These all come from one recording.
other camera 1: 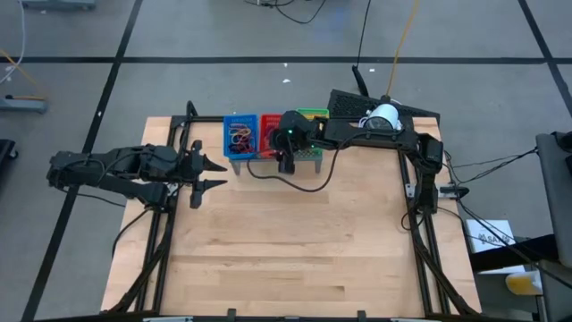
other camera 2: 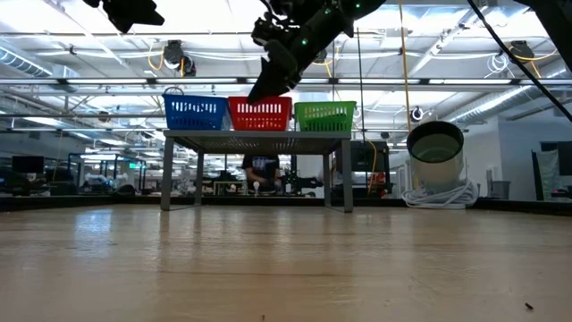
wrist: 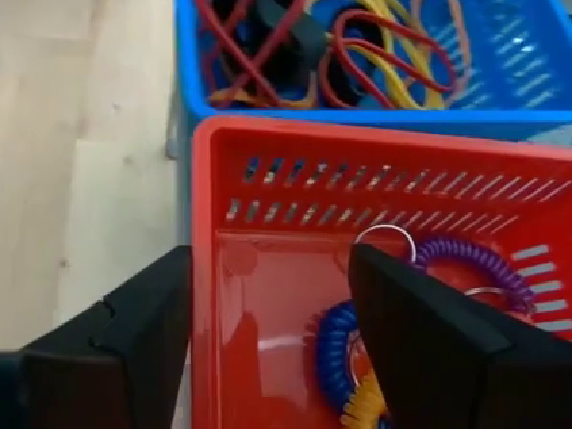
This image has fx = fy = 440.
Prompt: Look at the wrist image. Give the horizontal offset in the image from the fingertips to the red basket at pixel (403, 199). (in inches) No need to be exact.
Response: right by 2 inches

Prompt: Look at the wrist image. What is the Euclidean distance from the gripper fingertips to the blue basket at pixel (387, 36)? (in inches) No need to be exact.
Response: 5 inches

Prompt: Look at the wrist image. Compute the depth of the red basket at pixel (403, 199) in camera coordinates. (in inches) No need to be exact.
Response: 6 inches

